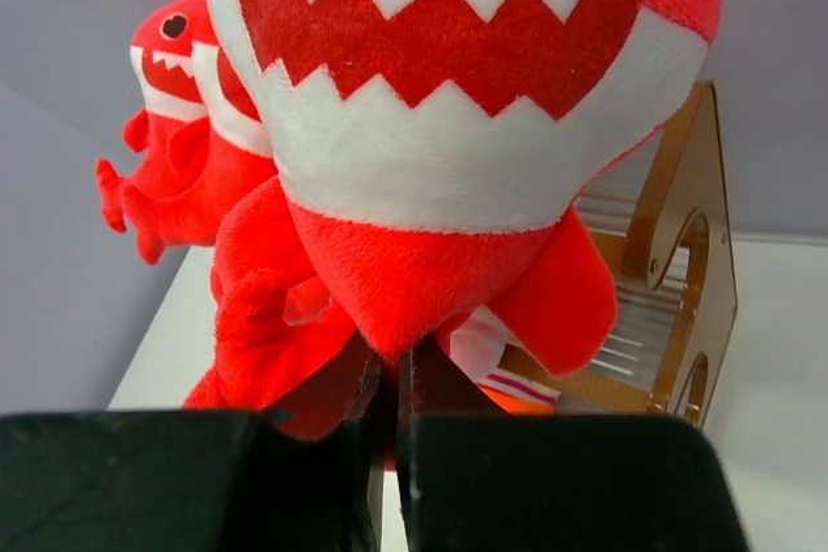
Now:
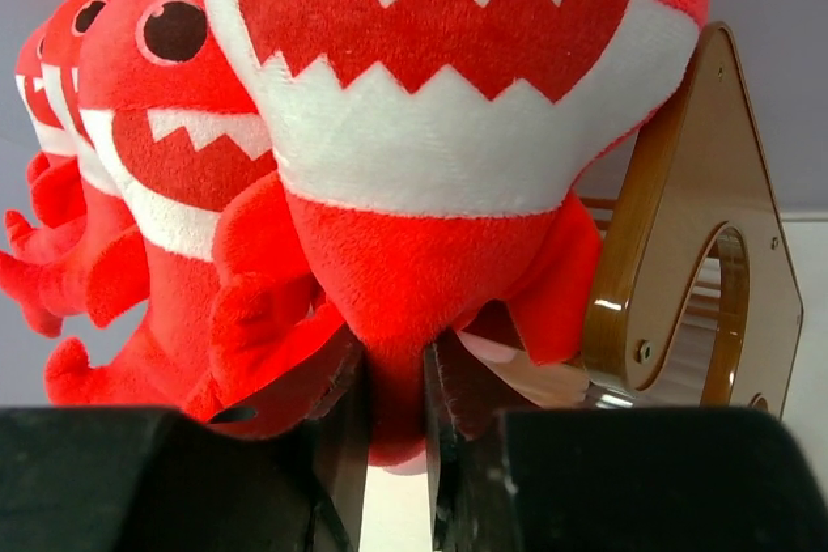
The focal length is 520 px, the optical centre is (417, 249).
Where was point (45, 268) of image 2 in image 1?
[163, 204]
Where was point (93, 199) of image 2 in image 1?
[220, 152]
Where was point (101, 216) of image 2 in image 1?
[226, 165]
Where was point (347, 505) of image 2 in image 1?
on the gripper
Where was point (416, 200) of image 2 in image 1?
moved
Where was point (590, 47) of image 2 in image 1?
moved
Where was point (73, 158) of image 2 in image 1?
[202, 119]
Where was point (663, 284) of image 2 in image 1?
[668, 229]
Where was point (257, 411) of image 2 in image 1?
on the gripper
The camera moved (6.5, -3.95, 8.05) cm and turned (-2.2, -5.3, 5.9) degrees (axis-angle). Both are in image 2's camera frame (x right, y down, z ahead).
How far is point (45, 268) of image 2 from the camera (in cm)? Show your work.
Match in image 1: (163, 204)
Lens distortion: small
Corrected for the turn = (163, 204) rotated by (2.2, 5.3, -5.9) degrees = (215, 209)
Disparity in x = 215 − 45 = 170 px
Pixels from centre = 215 − 417 = -202 px
Depth = (focal length × move right − pixels from centre × move ahead) ÷ disparity = (520 × 6.5 − (-202) × 8.05) ÷ 170 = (3380 − (-1626.1)) ÷ 170 = 5006.1 ÷ 170 = 29.4 cm
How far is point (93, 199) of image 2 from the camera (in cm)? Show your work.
Match in image 1: (220, 152)
Lens distortion: small
Corrected for the turn = (220, 152) rotated by (2.2, 5.3, -5.9) degrees = (262, 152)
Disparity in x = 262 − 93 = 169 px
Pixels from centre = 262 − 417 = -155 px
Depth = (focal length × move right − pixels from centre × move ahead) ÷ disparity = (520 × 6.5 − (-155) × 8.05) ÷ 169 = (3380 − (-1247.75)) ÷ 169 = 4627.75 ÷ 169 = 27.4 cm
